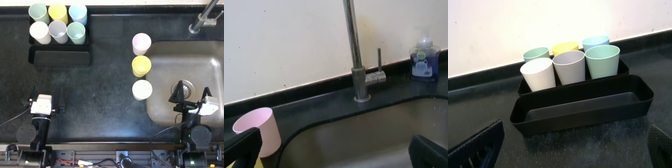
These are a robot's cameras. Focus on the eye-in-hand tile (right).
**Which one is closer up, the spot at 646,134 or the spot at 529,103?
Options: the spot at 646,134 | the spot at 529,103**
the spot at 646,134

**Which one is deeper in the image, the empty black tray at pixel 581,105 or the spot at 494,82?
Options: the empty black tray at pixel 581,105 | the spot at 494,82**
the spot at 494,82

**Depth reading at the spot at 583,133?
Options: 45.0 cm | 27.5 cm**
27.5 cm

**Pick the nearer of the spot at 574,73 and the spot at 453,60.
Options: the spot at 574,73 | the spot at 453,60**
the spot at 574,73

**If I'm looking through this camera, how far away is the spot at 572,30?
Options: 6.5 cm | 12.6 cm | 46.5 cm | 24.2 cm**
46.5 cm

